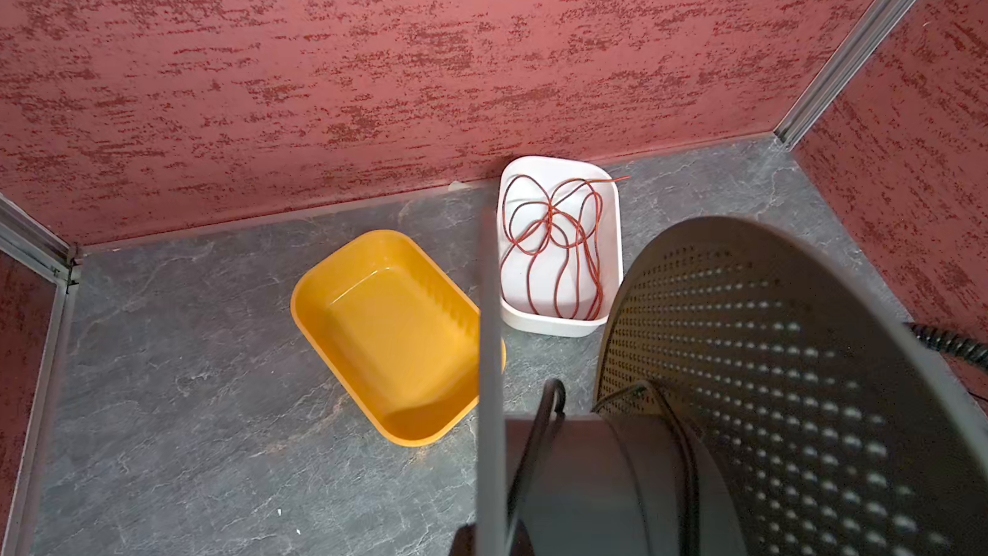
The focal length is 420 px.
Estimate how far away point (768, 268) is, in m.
0.092
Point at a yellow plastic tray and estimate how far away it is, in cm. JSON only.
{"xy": [389, 322], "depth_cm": 53.7}
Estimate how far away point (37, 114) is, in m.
0.431
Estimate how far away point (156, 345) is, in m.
0.509
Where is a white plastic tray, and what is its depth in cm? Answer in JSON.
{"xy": [548, 171], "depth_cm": 60.5}
